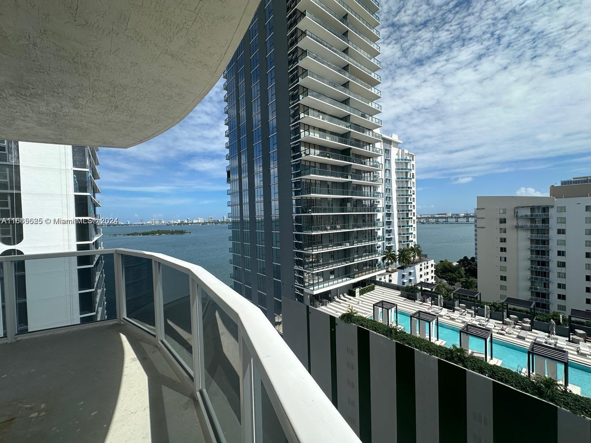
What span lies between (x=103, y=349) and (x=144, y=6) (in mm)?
3352

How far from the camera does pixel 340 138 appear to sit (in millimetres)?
19266

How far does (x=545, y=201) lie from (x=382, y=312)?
79.7 feet

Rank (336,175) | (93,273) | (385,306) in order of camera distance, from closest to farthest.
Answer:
(93,273) → (385,306) → (336,175)

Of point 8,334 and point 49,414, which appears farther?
point 8,334

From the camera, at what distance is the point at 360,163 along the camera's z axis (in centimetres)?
2094

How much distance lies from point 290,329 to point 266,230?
8.39m

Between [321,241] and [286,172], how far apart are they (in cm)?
584

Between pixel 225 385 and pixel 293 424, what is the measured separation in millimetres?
1238

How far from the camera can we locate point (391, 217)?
3788 cm

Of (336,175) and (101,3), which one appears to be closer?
(101,3)

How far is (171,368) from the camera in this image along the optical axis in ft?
8.00

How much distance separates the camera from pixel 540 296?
25.5 m

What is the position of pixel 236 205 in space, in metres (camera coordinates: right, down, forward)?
(-6.16, -1.64, 25.61)

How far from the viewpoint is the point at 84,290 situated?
4.42m

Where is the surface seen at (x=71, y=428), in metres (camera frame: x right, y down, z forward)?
(-1.58, 1.46, 1.72)

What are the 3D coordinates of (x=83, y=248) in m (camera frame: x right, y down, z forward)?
(-8.54, 1.09, 9.87)

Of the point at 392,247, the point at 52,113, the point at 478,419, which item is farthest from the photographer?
the point at 392,247

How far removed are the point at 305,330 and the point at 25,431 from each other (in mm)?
12309

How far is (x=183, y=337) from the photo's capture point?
2311 millimetres

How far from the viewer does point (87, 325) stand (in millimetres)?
3469

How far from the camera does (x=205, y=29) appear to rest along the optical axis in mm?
1829
